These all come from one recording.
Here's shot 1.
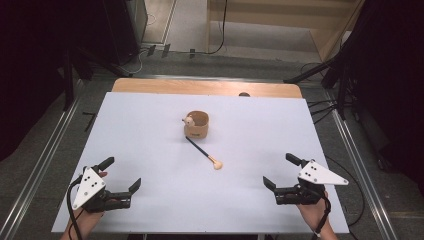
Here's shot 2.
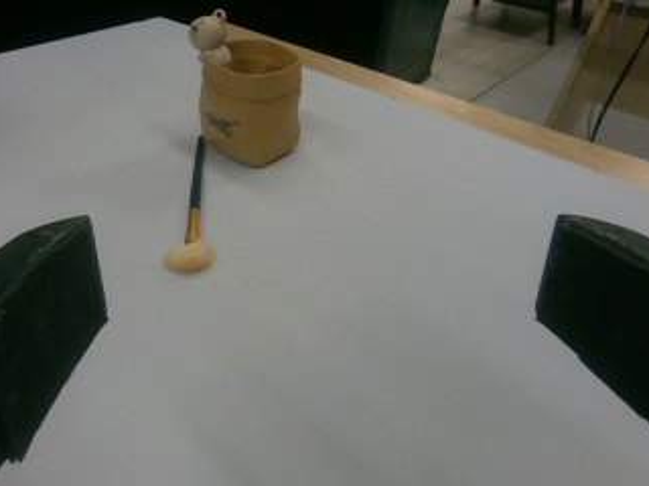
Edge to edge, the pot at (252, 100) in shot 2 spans 0.075m.
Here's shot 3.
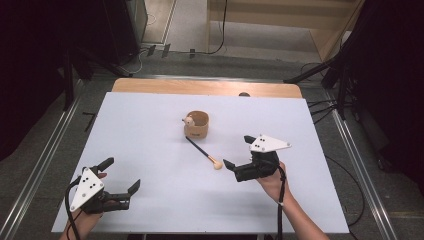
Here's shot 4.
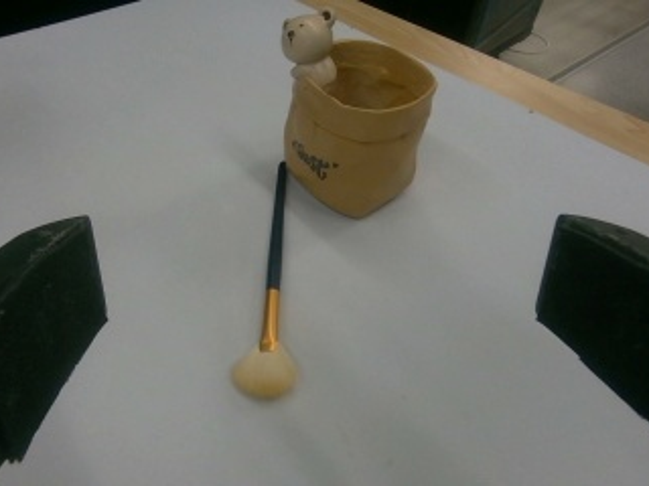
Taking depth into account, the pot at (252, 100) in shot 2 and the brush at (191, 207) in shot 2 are 0.090m apart.
